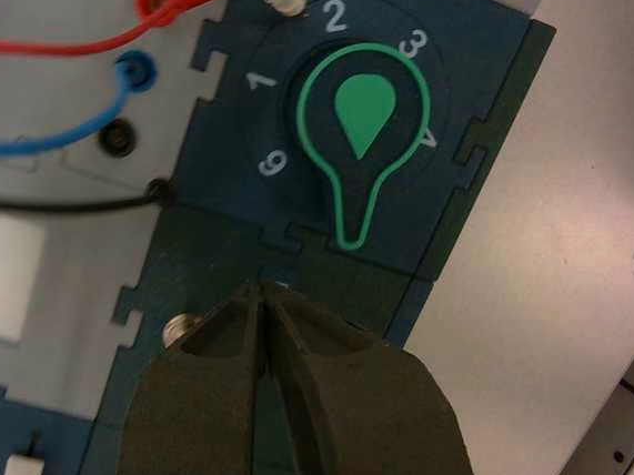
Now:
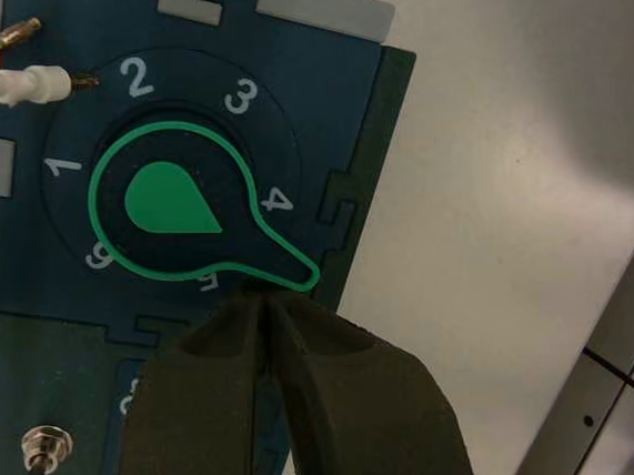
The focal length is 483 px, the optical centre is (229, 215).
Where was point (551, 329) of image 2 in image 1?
[605, 334]
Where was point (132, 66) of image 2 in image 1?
[334, 6]
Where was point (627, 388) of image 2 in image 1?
out of view
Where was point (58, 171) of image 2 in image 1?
[255, 85]
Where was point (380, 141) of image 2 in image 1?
[515, 98]
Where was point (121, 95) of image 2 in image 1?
[319, 30]
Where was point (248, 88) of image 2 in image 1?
[419, 37]
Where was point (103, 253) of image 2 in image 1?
[276, 161]
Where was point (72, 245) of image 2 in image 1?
[252, 150]
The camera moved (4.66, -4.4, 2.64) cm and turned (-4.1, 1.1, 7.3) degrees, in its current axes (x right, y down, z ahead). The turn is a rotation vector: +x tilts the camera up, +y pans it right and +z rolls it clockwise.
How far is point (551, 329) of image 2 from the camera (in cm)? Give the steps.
Match in image 1: (605, 334)
Lens distortion: small
Without the rotation = (605, 334) rotated by (4.1, -1.1, -7.3) degrees = (596, 250)
Shift in y = 250 - 329 = -79 px
Pixels from centre = 250 - 215 = 35 px
Depth = (focal length · move down - pixels from centre · move ahead) / shift = (483 · (-4.4) - 35 · 2.64) / (-79) = (-2125.2 - 92.4) / (-79) = -2217.6 / (-79) = 28.1 cm
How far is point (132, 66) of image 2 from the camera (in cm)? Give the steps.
Match in image 1: (334, 6)
Lens distortion: small
Without the rotation = (334, 6) rotated by (4.1, -1.1, -7.3) degrees = (297, -47)
Shift in x = 297 - 132 = 165 px
Pixels from centre = 297 - 229 = 68 px
Depth = (focal length · move right - pixels from centre · move ahead) / shift = (483 · 4.66 - 68 · 2.64) / 165 = (2250.78 - 179.52) / 165 = 2071.26 / 165 = 12.6 cm
